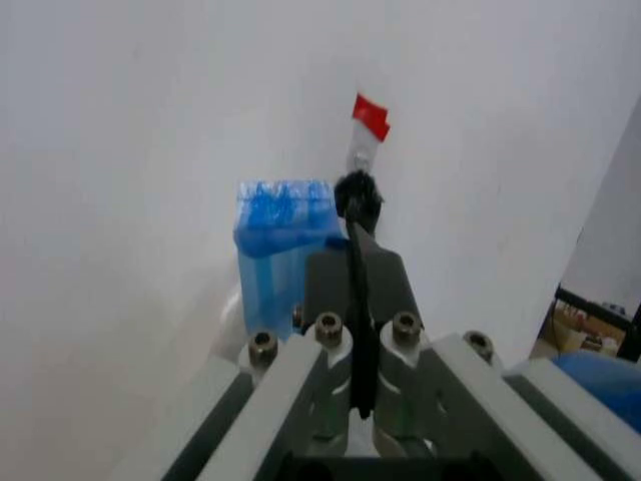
What's the depth of the surface at (453, 144) in this frame? (in cm) No need to be exact. Return JSON. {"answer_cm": 52}
I'd like to know how much farther the surface at (452, 118) is than the surface at (180, 36) from where the camera is. (in cm) No need to be exact. Return JSON. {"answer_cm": 14}
Taking depth into account, what's the distance between the surface at (418, 162) and the surface at (452, 118)? (in cm) No need to be exact. Return JSON. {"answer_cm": 8}
Please tell me the depth of the surface at (455, 76) as seen from the camera. (in cm) No need to be exact. Return JSON. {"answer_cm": 50}
Depth estimate for the surface at (418, 162), please. (in cm) No need to be exact. Return JSON. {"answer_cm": 51}
How far does the surface at (145, 168) lie from the point of view of this shot? (in cm) No need to be exact. Return JSON. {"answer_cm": 40}
